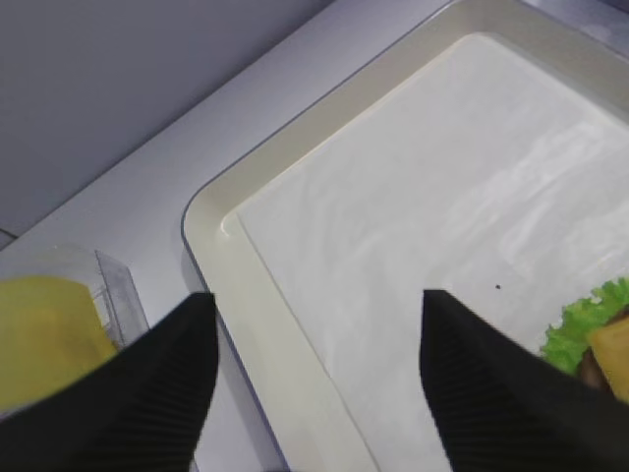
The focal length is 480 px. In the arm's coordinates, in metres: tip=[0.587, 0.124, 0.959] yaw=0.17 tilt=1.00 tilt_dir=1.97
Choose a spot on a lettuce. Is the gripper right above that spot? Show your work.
Lettuce: at (586, 315)
Spot straight below the gripper: (414, 421)
Offset right in the image: about 0.079 m
Offset up in the image: about 0.031 m
Image right, in the arm's axes = (cos(yaw), sin(yaw)) = (cos(0.17), sin(0.17)) = (0.986, 0.169)
Image up, in the arm's axes = (-sin(yaw), cos(yaw)) = (-0.169, 0.986)
Move = offset right * image right + offset up * image up = 0.079 * (0.986, 0.169) + 0.031 * (-0.169, 0.986) = (0.073, 0.044) m
New position = tip + move = (0.587, 0.124) + (0.073, 0.044) = (0.660, 0.168) m
Length of the move = sqrt(0.073^2 + 0.044^2) = 0.085 m
Lined up (within 0.02 m)? 0.085 >= 0.02, so no
